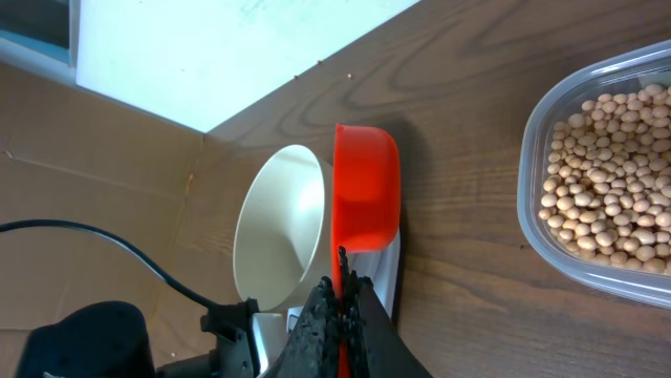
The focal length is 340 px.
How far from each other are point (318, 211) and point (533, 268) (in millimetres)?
223

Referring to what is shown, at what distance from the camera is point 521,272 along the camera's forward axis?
0.802 ft

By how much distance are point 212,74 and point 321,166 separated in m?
0.511

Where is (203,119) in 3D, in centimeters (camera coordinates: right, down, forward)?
(-36.3, -19.2, 96.0)

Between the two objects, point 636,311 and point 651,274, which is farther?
point 636,311

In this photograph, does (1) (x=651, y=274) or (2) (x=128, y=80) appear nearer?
(1) (x=651, y=274)

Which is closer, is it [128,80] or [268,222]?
[268,222]

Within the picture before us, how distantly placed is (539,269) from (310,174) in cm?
23.2

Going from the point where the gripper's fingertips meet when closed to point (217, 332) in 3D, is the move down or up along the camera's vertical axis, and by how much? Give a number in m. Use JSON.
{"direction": "down", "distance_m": 0.070}

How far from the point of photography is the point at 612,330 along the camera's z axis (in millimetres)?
198

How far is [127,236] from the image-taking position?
92.8 centimetres

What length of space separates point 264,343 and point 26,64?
993mm

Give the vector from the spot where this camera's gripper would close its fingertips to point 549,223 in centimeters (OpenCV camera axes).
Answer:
(11.5, -1.6, 8.3)

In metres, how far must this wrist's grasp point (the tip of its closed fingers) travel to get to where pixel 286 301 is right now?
0.208

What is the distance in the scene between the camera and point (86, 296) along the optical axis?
0.863 m

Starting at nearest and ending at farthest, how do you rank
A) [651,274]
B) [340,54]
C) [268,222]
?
[651,274] < [268,222] < [340,54]

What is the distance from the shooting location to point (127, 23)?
0.588 metres

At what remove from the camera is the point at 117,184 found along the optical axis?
925 mm

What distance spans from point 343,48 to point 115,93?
0.688 m

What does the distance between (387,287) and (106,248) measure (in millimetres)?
876

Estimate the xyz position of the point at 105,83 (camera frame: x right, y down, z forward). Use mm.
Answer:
(-570, -260, 847)

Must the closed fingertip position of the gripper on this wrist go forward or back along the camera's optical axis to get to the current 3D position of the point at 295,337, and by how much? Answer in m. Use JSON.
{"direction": "back", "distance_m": 0.024}

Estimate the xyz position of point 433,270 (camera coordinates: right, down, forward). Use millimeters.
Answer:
(90, 74, 301)

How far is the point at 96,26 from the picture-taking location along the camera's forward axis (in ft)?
2.024

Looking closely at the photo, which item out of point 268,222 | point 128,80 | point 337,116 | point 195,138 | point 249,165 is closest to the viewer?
point 268,222

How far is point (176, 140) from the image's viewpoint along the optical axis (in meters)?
1.018

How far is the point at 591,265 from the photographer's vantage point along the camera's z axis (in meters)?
0.159
